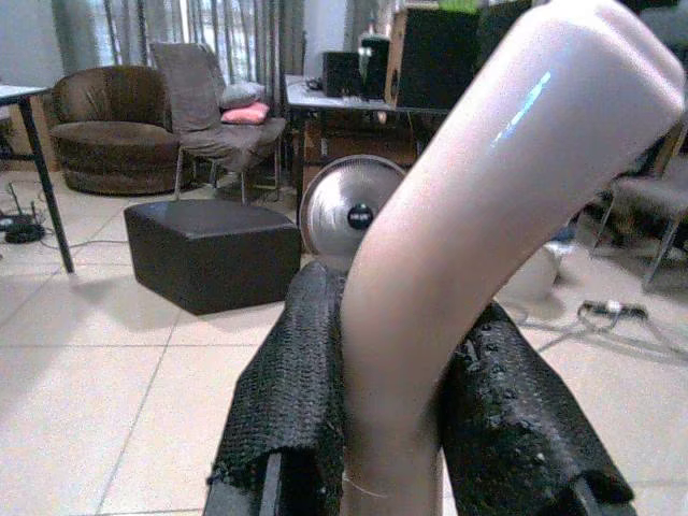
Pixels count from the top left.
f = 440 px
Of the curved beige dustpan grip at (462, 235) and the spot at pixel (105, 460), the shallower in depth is the curved beige dustpan grip at (462, 235).
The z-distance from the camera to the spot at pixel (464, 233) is 6.1 cm.
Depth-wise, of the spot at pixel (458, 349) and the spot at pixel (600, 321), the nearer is the spot at pixel (458, 349).
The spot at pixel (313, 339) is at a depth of 6.5 cm.
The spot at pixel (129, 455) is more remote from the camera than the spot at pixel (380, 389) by 83.3 cm.
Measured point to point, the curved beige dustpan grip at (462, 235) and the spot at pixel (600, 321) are 161.1 cm apart.
